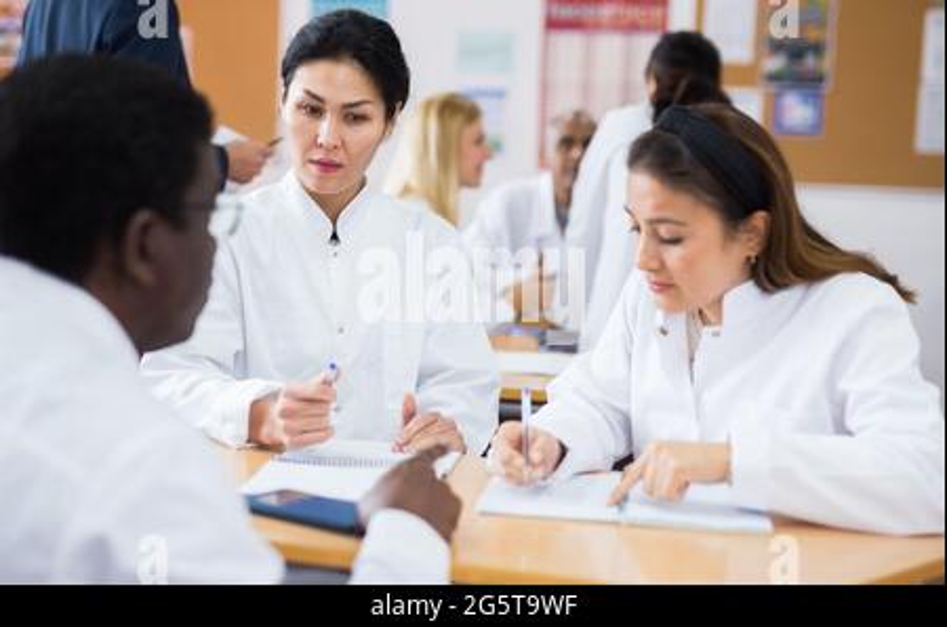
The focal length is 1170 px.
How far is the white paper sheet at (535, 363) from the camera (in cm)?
230.9
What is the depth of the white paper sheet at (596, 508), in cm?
129.3
